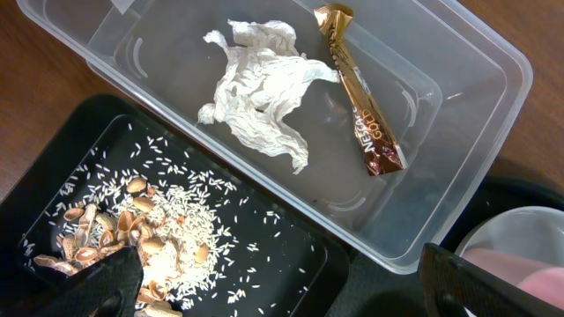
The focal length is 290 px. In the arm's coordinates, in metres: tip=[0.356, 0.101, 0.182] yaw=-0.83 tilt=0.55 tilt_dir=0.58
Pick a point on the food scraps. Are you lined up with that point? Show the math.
Food scraps: pixel (150, 228)
Where the gripper would land: (262, 210)
Gap right in the picture ≈ -0.103 m
Gap up in the picture ≈ -0.016 m
Picture right, in the arm's axes = (cos(yaw), sin(yaw)) = (cos(-0.83), sin(-0.83)) = (0.675, -0.738)
Picture up, in the arm's axes = (-sin(yaw), cos(yaw)) = (0.738, 0.675)
Move = gap right × picture right + gap up × picture up = -0.103 × (0.675, -0.738) + (-0.016) × (0.738, 0.675) = (-0.081, 0.065) m
Target = tip + move = (0.356, 0.101) + (-0.081, 0.065) = (0.275, 0.166) m
Length of the move = √((-0.081)² + 0.065²) = 0.104 m
Lined up (within 0.02 m)? 0.104 ≥ 0.02, so no
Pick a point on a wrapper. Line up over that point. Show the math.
Wrapper: pixel (357, 97)
Where the gripper would land: (262, 210)
Gap right in the picture ≈ 0.086 m
Gap up in the picture ≈ 0.108 m
Picture right, in the arm's axes = (cos(yaw), sin(yaw)) = (cos(-0.83), sin(-0.83)) = (0.675, -0.738)
Picture up, in the arm's axes = (-sin(yaw), cos(yaw)) = (0.738, 0.675)
Move = gap right × picture right + gap up × picture up = 0.086 × (0.675, -0.738) + 0.108 × (0.738, 0.675) = (0.138, 0.009) m
Target = tip + move = (0.356, 0.101) + (0.138, 0.009) = (0.494, 0.110) m
Length of the move = √(0.138² + 0.009²) = 0.138 m
Lined up before moving (within 0.02 m)? 0.138 ≥ 0.02, so no
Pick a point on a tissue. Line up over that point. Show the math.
Tissue: pixel (256, 89)
Where the gripper would land: (262, 210)
Gap right in the picture ≈ -0.008 m
Gap up in the picture ≈ 0.107 m
Picture right, in the arm's axes = (cos(yaw), sin(yaw)) = (cos(-0.83), sin(-0.83)) = (0.675, -0.738)
Picture up, in the arm's axes = (-sin(yaw), cos(yaw)) = (0.738, 0.675)
Move = gap right × picture right + gap up × picture up = -0.008 × (0.675, -0.738) + 0.107 × (0.738, 0.675) = (0.074, 0.078) m
Target = tip + move = (0.356, 0.101) + (0.074, 0.078) = (0.430, 0.179) m
Length of the move = √(0.074² + 0.078²) = 0.108 m
Lined up before moving (within 0.02 m)? 0.108 ≥ 0.02, so no
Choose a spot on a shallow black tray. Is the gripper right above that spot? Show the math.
Shallow black tray: pixel (53, 176)
Where the gripper would land: (262, 210)
Gap right in the picture ≈ -0.189 m
Gap up in the picture ≈ 0.030 m
Picture right, in the arm's axes = (cos(yaw), sin(yaw)) = (cos(-0.83), sin(-0.83)) = (0.675, -0.738)
Picture up, in the arm's axes = (-sin(yaw), cos(yaw)) = (0.738, 0.675)
Move = gap right × picture right + gap up × picture up = -0.189 × (0.675, -0.738) + 0.030 × (0.738, 0.675) = (-0.105, 0.160) m
Target = tip + move = (0.356, 0.101) + (-0.105, 0.160) = (0.251, 0.261) m
Length of the move = √((-0.105)² + 0.160²) = 0.191 m
Lined up (within 0.02 m)? 0.191 ≥ 0.02, so no
